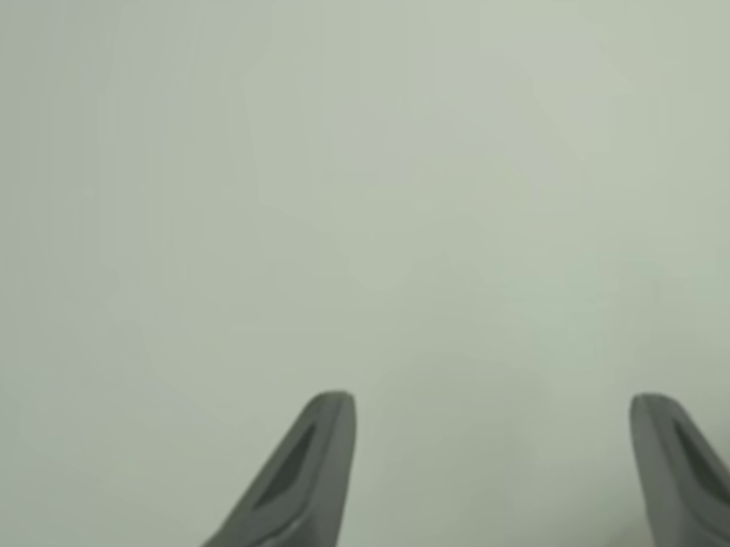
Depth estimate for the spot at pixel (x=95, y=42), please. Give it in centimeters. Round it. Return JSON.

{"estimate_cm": 62}

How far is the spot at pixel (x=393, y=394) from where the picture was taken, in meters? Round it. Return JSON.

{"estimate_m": 0.74}

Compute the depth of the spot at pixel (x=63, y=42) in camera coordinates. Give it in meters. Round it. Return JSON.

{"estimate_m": 0.62}

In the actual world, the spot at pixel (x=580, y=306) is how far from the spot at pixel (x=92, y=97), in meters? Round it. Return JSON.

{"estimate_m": 0.55}

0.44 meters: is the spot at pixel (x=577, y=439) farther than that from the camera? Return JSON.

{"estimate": true}

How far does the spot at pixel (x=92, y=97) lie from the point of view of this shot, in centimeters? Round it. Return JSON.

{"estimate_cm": 62}

